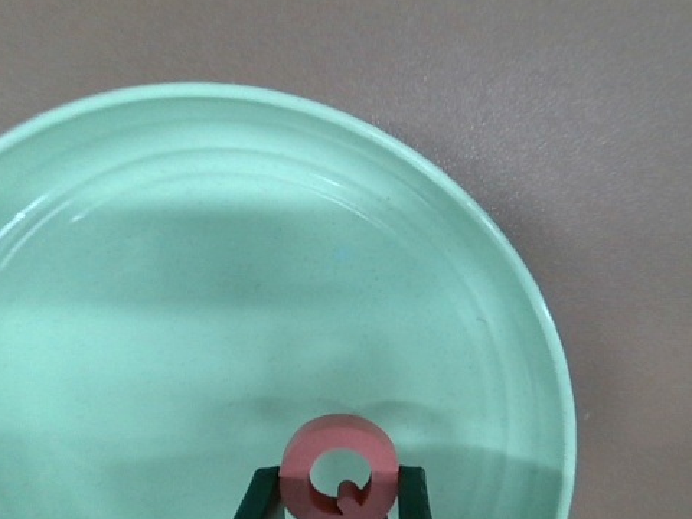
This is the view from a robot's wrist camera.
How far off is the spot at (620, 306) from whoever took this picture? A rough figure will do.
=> About 16 centimetres from the camera.
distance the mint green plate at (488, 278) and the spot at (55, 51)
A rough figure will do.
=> My estimate is 14 centimetres.
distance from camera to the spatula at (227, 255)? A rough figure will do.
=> I can't answer that: there isn't a spatula in the photo.
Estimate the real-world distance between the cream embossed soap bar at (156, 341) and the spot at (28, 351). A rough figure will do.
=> I don't see the cream embossed soap bar anywhere in the frame.
